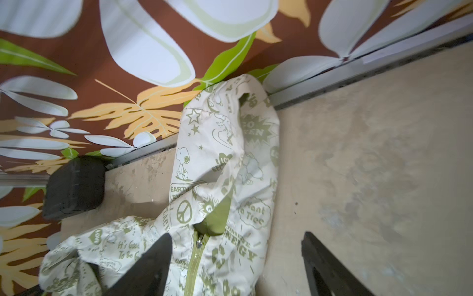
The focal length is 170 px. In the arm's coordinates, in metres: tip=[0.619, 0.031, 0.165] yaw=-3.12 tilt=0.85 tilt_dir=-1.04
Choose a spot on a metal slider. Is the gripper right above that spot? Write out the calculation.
Metal slider: pixel (198, 241)
Spot straight below the gripper: (291, 215)
Error right in the image ≈ -0.144 m
Error up in the image ≈ -0.044 m
Image right, in the arm's axes = (cos(yaw), sin(yaw)) = (cos(-3.12), sin(-3.12)) = (-1.000, -0.022)
Image up, in the arm's axes = (-sin(yaw), cos(yaw)) = (0.022, -1.000)
Move = error right * image right + error up * image up = -0.144 * (-1.000, -0.022) + (-0.044) * (0.022, -1.000) = (0.143, 0.047) m
Target = tip + move = (0.619, 0.031) + (0.143, 0.047) = (0.762, 0.078) m
Distance to move = sqrt(0.143^2 + 0.047^2) = 0.151 m
Lined up (within 0.02 m)? 0.151 >= 0.02, so no
